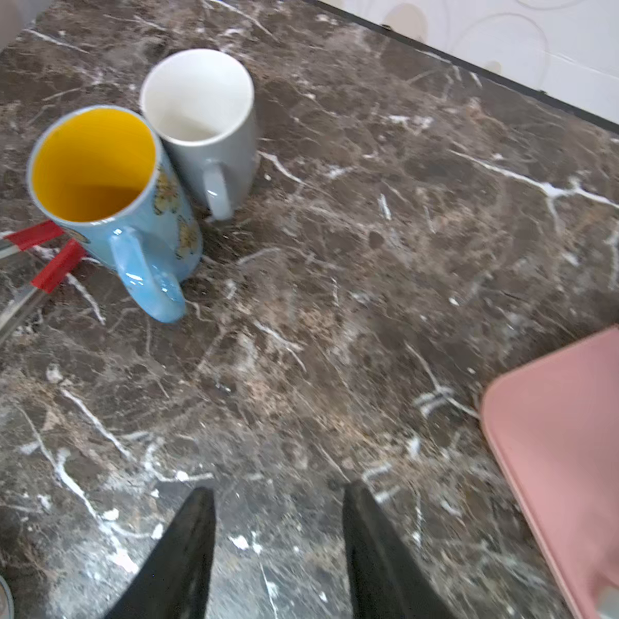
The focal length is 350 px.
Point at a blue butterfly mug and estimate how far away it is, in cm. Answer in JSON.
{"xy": [102, 183], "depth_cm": 26.2}
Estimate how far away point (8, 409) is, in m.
0.290
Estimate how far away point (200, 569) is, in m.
0.086
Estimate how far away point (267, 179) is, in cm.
34.6
